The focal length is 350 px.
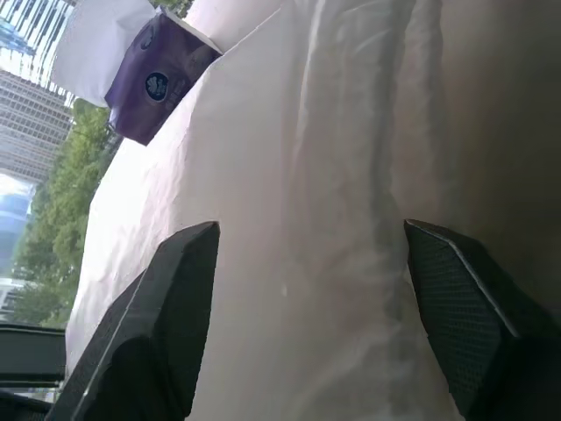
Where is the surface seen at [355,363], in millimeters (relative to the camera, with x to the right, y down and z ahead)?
(17, 35, 80)

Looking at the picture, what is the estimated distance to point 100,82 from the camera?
341mm

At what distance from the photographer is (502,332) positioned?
0.06 m

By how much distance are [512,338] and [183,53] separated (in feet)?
1.08

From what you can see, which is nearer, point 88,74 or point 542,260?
point 542,260

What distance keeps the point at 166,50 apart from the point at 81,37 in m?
0.08

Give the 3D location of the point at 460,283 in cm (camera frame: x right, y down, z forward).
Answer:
(3.7, 1.5, 7.0)

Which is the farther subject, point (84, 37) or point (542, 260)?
point (84, 37)

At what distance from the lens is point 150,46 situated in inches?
11.90

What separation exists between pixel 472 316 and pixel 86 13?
1.235 feet

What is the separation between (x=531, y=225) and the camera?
0.270ft

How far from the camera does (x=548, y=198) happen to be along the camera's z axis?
3.27 inches

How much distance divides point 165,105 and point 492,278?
0.33 meters

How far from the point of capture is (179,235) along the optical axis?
83 mm

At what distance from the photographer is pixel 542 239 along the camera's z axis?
7.9 cm

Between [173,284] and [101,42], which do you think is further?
[101,42]

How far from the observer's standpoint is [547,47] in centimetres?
10.1

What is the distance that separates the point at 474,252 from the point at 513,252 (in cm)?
1.6

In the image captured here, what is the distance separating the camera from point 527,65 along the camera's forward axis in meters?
0.10

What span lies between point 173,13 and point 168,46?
0.138 ft

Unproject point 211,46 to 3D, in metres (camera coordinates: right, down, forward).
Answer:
(-0.063, -0.152, 0.315)
